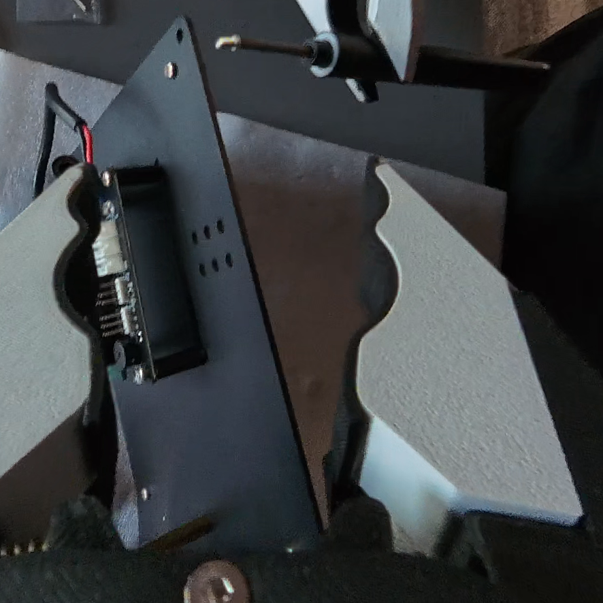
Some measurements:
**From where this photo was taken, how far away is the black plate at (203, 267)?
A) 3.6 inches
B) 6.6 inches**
B

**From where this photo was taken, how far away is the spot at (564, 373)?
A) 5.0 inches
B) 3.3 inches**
B

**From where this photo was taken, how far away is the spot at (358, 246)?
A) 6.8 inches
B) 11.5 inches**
B

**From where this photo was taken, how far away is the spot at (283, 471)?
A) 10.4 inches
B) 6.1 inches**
B

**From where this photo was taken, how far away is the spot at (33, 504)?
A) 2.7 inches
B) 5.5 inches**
A

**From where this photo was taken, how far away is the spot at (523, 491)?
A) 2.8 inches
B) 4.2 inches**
A

